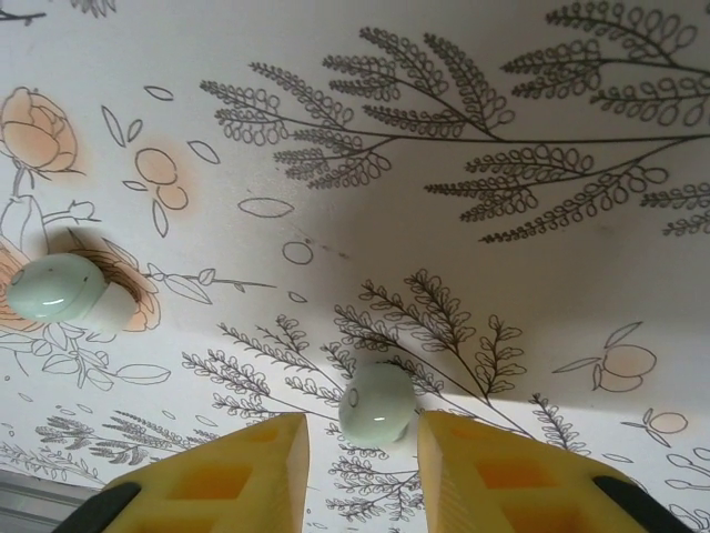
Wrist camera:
The range from the camera to pixel [608, 151] is 65 millimeters.
A string stretched from pixel [691, 502] to pixel [393, 133] would measure 113 millimeters.
The real-world distance between pixel [103, 161] and pixel [596, 337] is approximately 104 millimeters.
As far as I can tell, pixel [596, 337] is 84 millimeters from the camera.
The distance between the lens and pixel [393, 133] is 71 millimeters.
